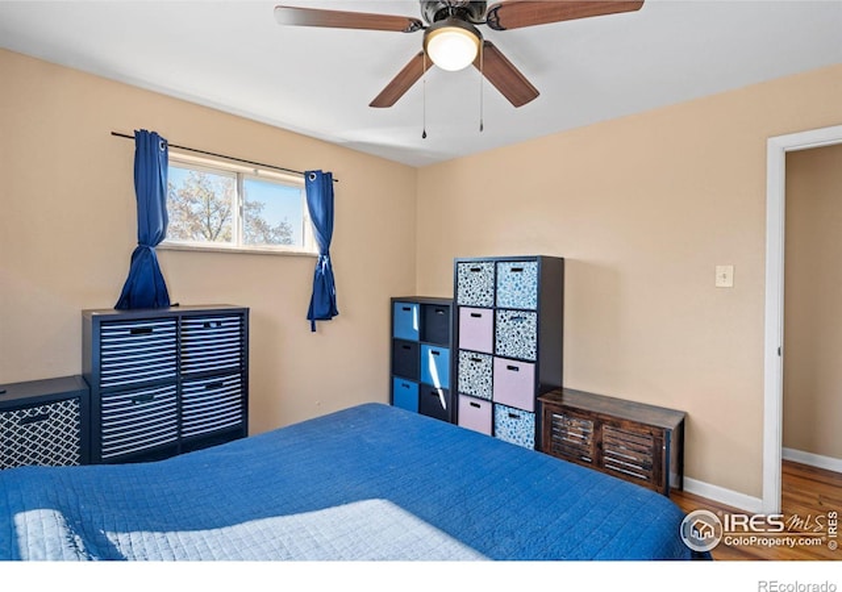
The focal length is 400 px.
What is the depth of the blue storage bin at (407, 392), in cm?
385.2
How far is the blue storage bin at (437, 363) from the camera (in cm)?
356.8
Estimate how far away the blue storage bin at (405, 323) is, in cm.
384.4
